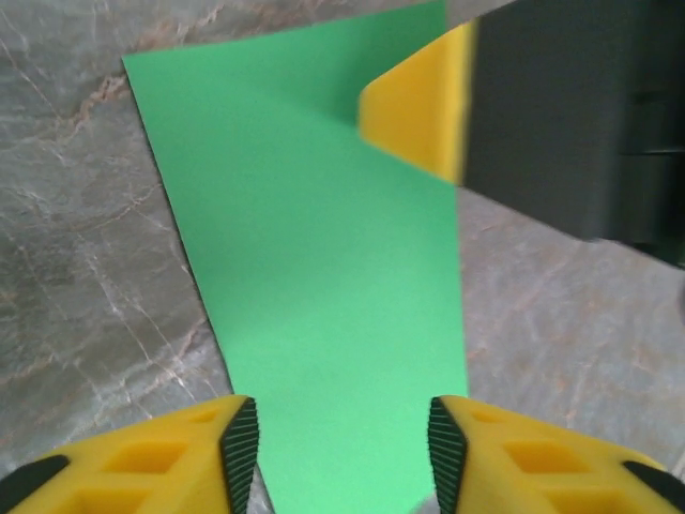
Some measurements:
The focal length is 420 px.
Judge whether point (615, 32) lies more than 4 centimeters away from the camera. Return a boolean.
true

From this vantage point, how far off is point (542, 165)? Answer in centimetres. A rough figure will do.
10

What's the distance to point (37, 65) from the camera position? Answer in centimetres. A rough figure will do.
10

